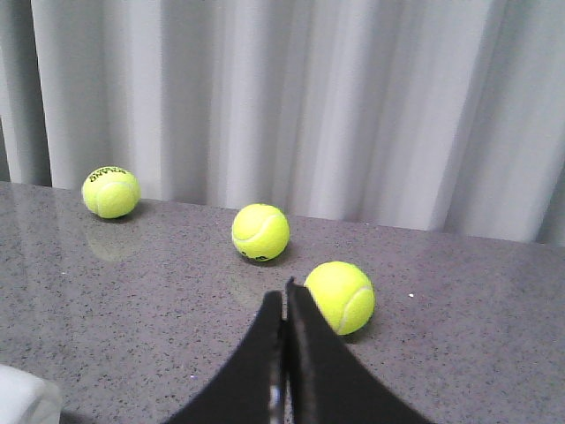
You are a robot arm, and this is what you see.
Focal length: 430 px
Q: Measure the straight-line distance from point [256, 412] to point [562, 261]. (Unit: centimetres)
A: Roughly 65.9 cm.
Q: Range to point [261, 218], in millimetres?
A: Around 486 mm.
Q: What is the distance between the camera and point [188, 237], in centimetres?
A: Somewhere near 55.0 cm.
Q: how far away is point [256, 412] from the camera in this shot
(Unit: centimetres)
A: It's roughly 6.4 cm from the lens.
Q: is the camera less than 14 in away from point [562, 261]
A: No
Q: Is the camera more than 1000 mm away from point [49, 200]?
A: No
